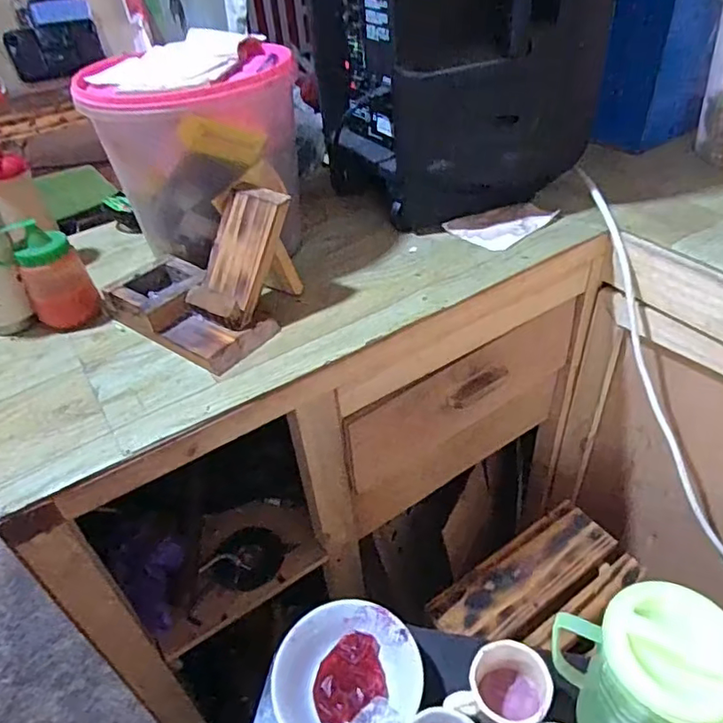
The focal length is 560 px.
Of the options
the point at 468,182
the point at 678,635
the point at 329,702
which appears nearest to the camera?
the point at 678,635

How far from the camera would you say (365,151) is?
0.823 meters

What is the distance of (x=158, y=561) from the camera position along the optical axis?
721 millimetres

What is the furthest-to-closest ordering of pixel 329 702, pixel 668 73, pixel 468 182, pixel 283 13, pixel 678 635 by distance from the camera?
pixel 283 13 > pixel 668 73 > pixel 468 182 > pixel 329 702 > pixel 678 635

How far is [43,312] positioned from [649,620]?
0.716 meters

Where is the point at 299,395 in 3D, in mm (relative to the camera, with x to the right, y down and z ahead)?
(-66, 37, 606)

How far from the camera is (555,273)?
2.481ft

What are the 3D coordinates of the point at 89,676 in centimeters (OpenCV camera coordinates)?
(-67.2, 77.9, 139.2)

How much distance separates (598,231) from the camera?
2.556 ft

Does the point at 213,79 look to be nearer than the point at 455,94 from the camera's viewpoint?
Yes

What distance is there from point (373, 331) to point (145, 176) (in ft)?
1.082

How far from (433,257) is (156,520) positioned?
1.707 ft

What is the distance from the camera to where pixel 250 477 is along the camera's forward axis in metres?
0.845

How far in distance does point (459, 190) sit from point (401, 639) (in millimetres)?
560

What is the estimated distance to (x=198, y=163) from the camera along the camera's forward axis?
0.644m

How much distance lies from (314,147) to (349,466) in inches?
20.42

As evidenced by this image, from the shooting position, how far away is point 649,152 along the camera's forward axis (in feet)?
3.061

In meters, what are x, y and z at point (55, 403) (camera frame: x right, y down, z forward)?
(-0.318, 0.044, 0.584)

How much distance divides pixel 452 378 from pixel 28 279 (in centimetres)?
52.8

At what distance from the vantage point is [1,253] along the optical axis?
64.0cm

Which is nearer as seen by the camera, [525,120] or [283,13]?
[525,120]

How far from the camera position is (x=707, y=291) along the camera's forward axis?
0.683 metres

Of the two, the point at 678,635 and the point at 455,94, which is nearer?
the point at 678,635
